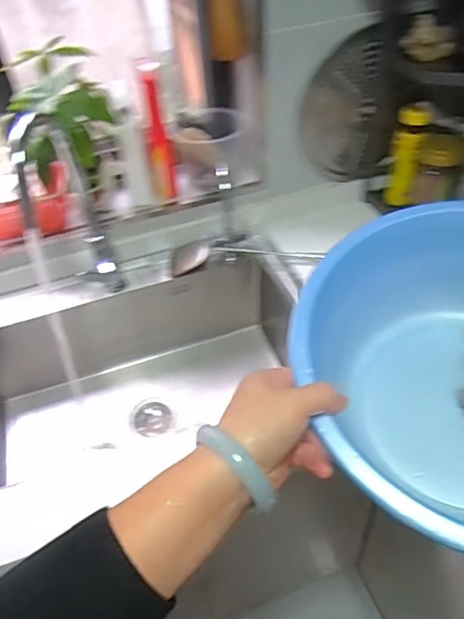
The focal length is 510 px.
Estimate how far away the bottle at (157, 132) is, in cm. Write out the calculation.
Opposite edges: (145, 60), (168, 203)
Actual span: about 29.9 cm
Span in the image = sqrt((168 - 145)^2 + (203 - 60)^2) = 145 px
Distance from the camera = focal length * actual span / span in the image = 510 * 29.9 / 145 = 105.2 cm
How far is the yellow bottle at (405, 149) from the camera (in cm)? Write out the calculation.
Opposite edges: (420, 102), (391, 207)
Actual span: about 24.2 cm
Span in the image = sqrt((420 - 391)^2 + (207 - 102)^2) = 109 px
Distance from the camera = focal length * actual span / span in the image = 510 * 24.2 / 109 = 113.2 cm
